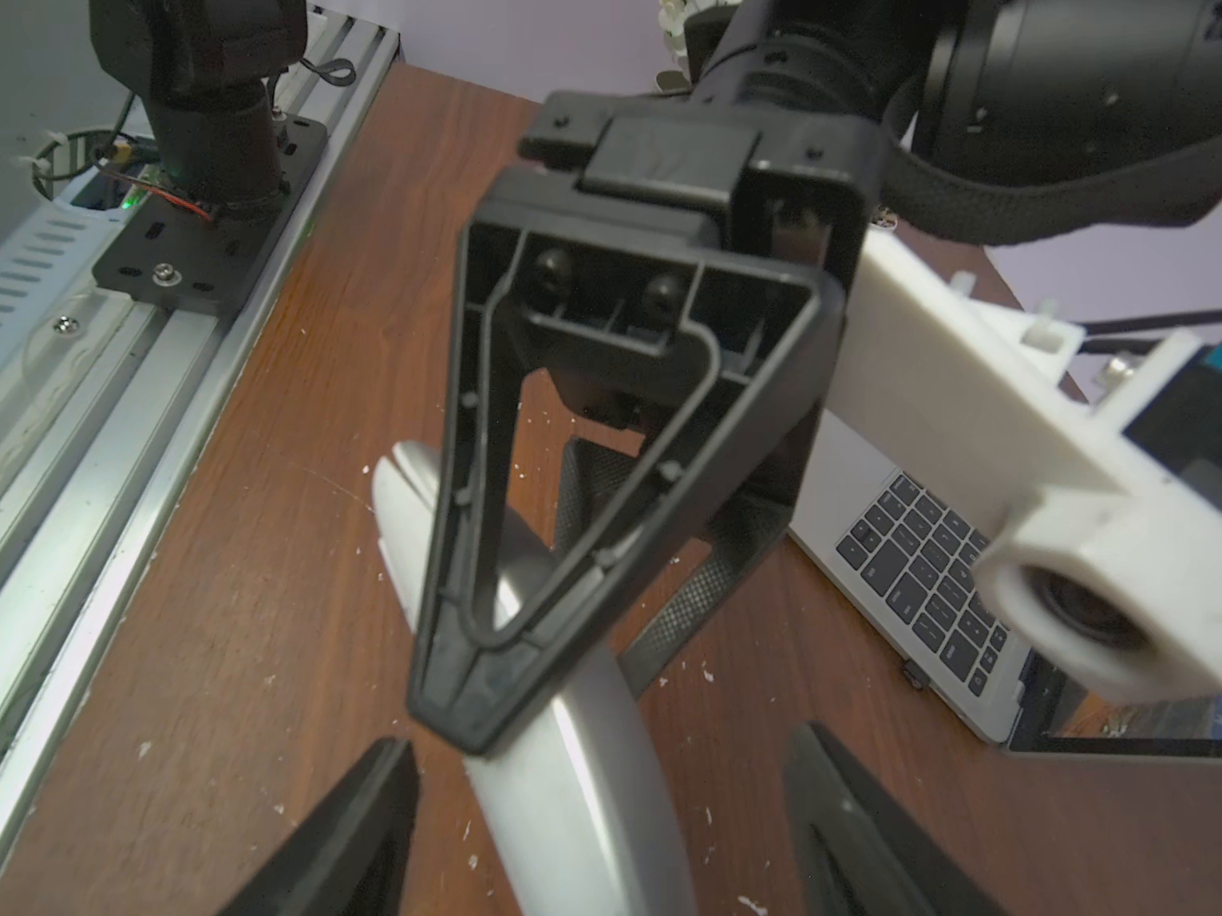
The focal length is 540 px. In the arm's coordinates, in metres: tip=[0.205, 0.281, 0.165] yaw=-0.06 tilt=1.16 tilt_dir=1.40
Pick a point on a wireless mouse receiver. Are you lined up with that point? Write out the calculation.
Wireless mouse receiver: at (915, 674)
Where the gripper would land, going straight down: (490, 843)
Offset right in the picture ≈ 0.216 m
Offset up in the picture ≈ 0.077 m
Picture right, in the arm's axes = (cos(yaw), sin(yaw)) = (cos(-0.06), sin(-0.06)) = (0.998, -0.060)
Picture up, in the arm's axes = (-sin(yaw), cos(yaw)) = (0.060, 0.998)
Move = offset right × picture right + offset up × picture up = 0.216 × (0.998, -0.060) + 0.077 × (0.060, 0.998) = (0.220, 0.064) m
New position = tip + move = (0.205, 0.281) + (0.220, 0.064) = (0.425, 0.345) m
Length of the move = √(0.220² + 0.064²) = 0.229 m
Lined up (within 0.02 m)? 0.229 ≥ 0.02, so no
